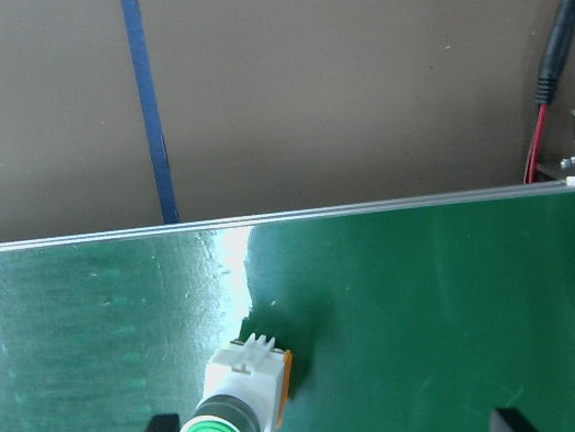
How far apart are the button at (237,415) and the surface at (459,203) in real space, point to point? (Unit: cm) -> The distance separating the button at (237,415) and the surface at (459,203) is roughly 12.2 cm.
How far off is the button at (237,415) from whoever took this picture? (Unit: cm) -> The camera sees the button at (237,415) at a depth of 19.7 cm.
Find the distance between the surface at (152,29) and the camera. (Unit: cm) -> The camera is separated from the surface at (152,29) by 29.4 cm.
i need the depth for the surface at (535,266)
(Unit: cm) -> The picture puts the surface at (535,266) at a depth of 20.0 cm.
